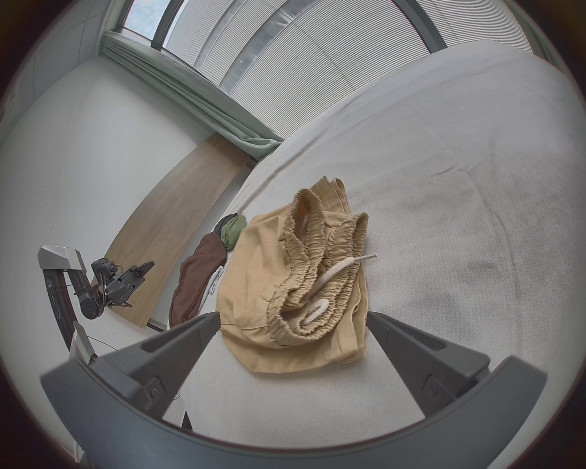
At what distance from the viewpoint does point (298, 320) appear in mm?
117

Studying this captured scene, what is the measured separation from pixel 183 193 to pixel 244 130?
2.189ft

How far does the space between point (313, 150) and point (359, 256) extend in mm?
418

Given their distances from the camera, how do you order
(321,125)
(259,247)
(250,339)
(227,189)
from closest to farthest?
(250,339)
(259,247)
(321,125)
(227,189)

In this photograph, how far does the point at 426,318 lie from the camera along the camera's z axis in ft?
0.26

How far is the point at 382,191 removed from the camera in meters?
0.17

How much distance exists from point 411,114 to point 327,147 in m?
0.22

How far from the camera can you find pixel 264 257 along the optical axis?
22.6 centimetres

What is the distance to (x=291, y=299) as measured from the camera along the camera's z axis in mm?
127

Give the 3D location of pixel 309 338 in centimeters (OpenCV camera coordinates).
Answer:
(1.2, 7.6, 10.3)

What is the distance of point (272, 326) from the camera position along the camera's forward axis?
0.377ft

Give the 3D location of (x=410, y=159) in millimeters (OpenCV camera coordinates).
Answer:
(151, -96, 162)

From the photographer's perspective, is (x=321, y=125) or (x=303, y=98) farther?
(x=303, y=98)

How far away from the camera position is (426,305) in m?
0.08

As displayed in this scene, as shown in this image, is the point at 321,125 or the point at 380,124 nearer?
the point at 380,124

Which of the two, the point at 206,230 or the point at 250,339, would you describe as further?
the point at 206,230

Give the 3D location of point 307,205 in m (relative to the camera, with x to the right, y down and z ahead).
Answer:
(0.017, -0.034, 0.177)

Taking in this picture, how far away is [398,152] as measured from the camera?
184 mm

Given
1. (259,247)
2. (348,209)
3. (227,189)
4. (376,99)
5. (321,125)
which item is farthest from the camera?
(227,189)

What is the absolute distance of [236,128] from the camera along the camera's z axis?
1048 mm

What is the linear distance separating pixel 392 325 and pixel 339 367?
0.235 ft

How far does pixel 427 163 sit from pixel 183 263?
707mm

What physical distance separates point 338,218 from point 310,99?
114.3 centimetres
